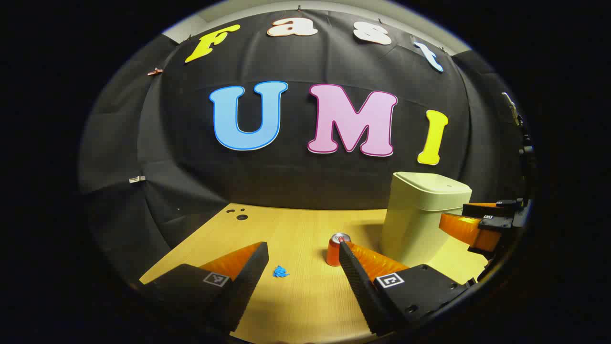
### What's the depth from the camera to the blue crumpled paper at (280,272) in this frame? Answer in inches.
Depth: 13.2 inches.

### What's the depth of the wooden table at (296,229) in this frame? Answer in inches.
Depth: 23.0 inches.

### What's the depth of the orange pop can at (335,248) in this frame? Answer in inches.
Depth: 13.9 inches.

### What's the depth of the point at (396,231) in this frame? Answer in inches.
Depth: 13.6 inches.

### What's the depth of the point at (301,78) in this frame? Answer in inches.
Depth: 19.5 inches.

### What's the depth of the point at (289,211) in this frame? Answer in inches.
Depth: 28.7 inches.

